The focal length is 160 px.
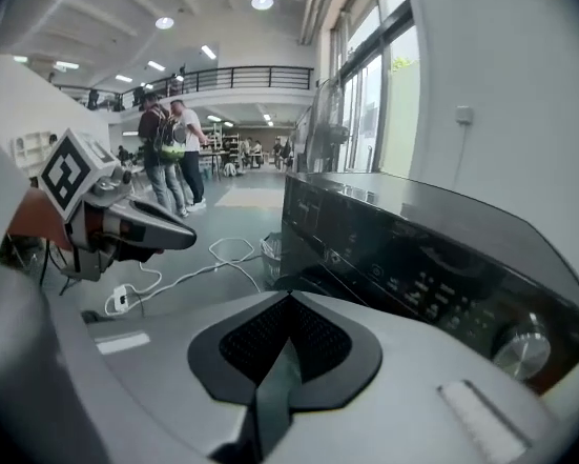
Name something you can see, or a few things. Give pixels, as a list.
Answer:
- silver knob (523, 349)

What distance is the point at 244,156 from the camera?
4464 millimetres

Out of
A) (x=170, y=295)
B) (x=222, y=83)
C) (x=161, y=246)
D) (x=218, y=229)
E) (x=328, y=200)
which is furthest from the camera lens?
(x=222, y=83)

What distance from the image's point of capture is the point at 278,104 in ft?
12.315

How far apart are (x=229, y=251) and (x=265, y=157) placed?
396.8 cm

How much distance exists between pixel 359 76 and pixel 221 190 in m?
3.273

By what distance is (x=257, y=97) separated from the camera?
3.582 m

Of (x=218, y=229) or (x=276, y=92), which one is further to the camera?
(x=276, y=92)

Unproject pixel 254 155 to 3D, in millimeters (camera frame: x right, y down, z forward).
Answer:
(-1080, -2340, 4469)

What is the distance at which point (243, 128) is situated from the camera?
13.762 feet

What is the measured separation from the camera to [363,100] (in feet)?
6.059

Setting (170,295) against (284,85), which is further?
(284,85)

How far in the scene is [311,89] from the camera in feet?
11.451

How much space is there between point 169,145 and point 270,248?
131.0 centimetres

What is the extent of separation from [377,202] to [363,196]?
1.17 inches

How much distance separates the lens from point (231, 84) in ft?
11.144

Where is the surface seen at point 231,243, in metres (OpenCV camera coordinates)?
(-0.559, 0.117, 1.494)

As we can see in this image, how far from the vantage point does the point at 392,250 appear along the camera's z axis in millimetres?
175
